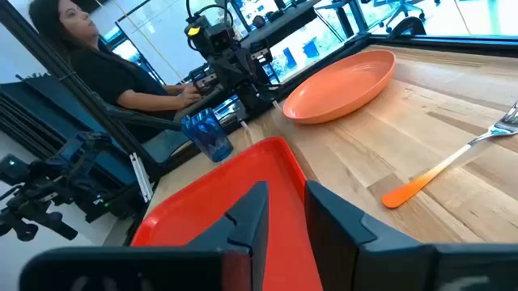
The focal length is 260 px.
jaw tip to the fork near (504,128) distance: 0.31 meters.
